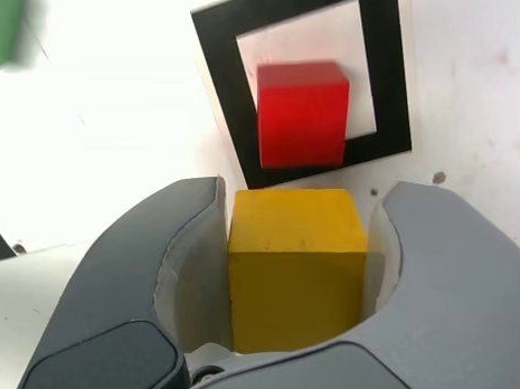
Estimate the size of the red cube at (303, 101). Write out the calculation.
Real size ≈ 5.2 cm
Opposite edges: (303, 63), (303, 165)
Apparent size = 165 - 63 = 102 px
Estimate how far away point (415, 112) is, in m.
0.239
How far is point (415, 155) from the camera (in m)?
0.253
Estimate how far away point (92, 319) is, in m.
0.077
